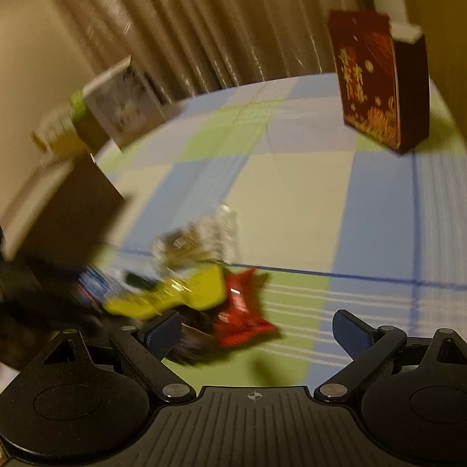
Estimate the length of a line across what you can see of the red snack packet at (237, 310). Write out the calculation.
Real size ≈ 5.8 cm
Opposite edges: (225, 276), (248, 341)
Size in the image = √((248 − 225)² + (341 − 276)²) = 69 px
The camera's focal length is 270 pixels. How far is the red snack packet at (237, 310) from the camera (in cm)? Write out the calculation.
Distance from the camera = focal length × real size / size in the image = 270 × 5.8 / 69 = 22.7 cm
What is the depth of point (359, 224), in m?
0.244
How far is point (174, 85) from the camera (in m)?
1.380
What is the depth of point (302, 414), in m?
0.049
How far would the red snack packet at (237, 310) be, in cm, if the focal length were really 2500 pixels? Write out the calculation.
Distance from the camera = focal length × real size / size in the image = 2500 × 5.8 / 69 = 210.1 cm
